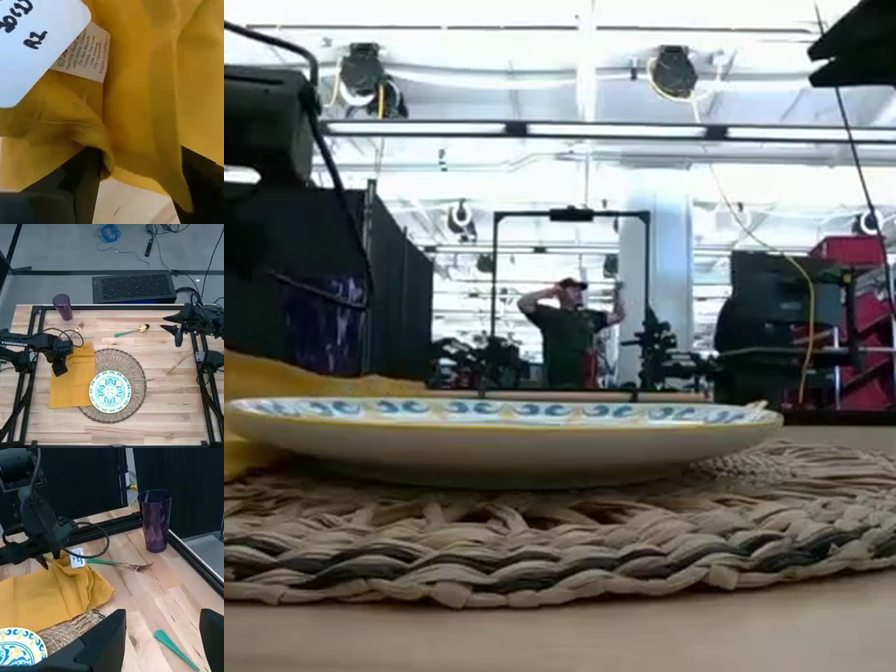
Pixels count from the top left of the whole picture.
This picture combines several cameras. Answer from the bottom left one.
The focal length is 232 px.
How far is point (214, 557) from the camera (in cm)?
181.3
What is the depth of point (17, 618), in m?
0.51
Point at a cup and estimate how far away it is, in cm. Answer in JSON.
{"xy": [154, 519], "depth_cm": 62.0}
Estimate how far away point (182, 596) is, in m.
0.53
